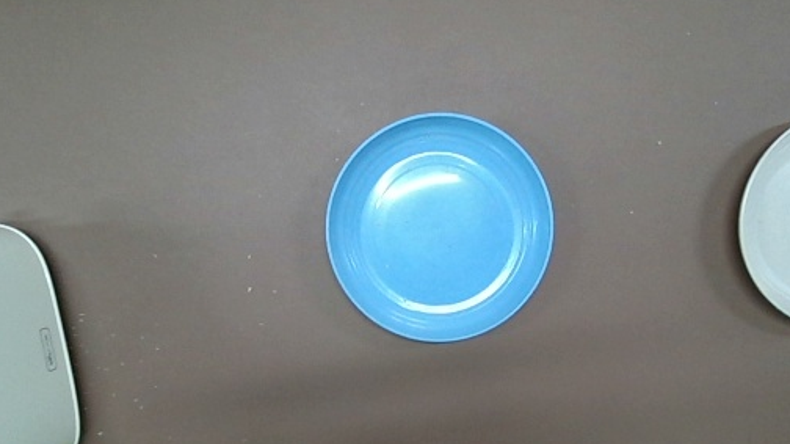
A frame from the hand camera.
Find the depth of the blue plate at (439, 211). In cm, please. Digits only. 54.3
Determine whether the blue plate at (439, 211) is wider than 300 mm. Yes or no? No.
